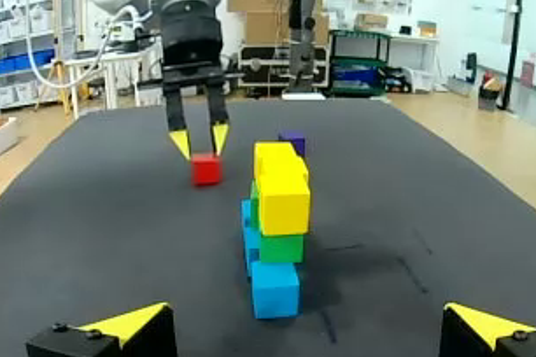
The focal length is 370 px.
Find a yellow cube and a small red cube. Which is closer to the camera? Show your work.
Yellow cube: at (284, 191), depth: about 22.7 cm
Small red cube: at (202, 165), depth: about 41.4 cm
Compare the depths: 22.7 < 41.4
Closer: yellow cube
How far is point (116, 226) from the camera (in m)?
0.327
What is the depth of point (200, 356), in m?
0.208
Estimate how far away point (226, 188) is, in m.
0.415
